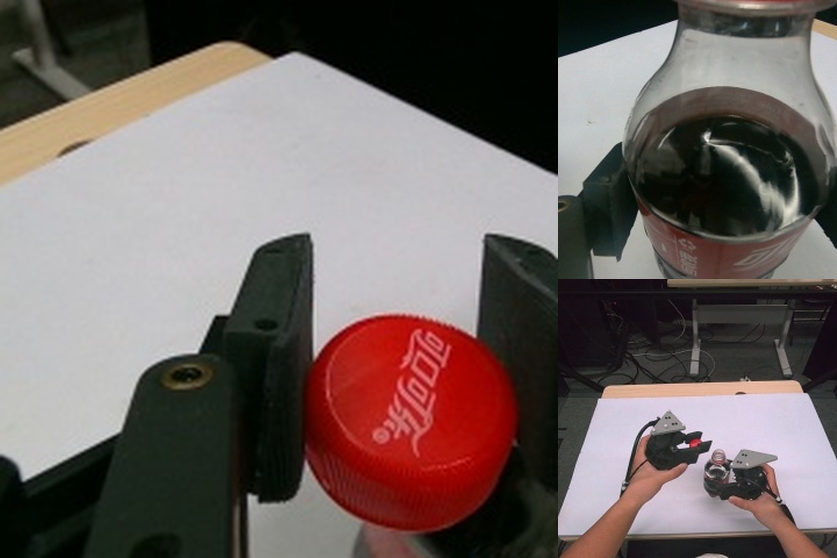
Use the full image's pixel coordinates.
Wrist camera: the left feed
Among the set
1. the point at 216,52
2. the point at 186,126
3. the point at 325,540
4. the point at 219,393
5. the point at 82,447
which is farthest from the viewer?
the point at 216,52

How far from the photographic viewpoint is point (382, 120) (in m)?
0.548

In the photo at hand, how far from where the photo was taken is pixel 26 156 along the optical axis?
51.6cm

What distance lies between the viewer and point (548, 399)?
0.265ft

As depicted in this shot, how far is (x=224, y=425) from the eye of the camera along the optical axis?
2.57 inches

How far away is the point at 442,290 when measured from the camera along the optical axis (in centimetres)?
40.4

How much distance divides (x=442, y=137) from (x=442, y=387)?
49.1cm

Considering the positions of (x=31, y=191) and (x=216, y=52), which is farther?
(x=216, y=52)

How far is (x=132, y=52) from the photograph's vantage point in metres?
1.900

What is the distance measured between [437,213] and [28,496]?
0.426m

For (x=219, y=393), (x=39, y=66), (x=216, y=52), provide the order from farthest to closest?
(x=39, y=66) > (x=216, y=52) > (x=219, y=393)

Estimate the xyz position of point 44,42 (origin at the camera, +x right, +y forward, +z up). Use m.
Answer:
(-0.632, 1.712, 0.650)

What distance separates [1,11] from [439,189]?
2.053 metres

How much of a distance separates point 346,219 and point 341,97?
18.1 cm

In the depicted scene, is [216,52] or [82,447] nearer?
[82,447]

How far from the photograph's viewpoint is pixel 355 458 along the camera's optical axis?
0.256 feet

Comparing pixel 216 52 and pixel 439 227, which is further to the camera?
pixel 216 52

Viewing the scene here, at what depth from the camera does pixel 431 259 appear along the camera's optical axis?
1.392 ft

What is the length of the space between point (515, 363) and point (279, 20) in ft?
4.652

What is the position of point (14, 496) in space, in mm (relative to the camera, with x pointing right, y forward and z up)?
(-27, 65, -23)

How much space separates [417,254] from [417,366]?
0.352m

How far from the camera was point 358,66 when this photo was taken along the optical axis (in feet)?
3.962

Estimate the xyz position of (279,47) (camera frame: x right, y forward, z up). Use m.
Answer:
(0.004, 1.422, 0.552)
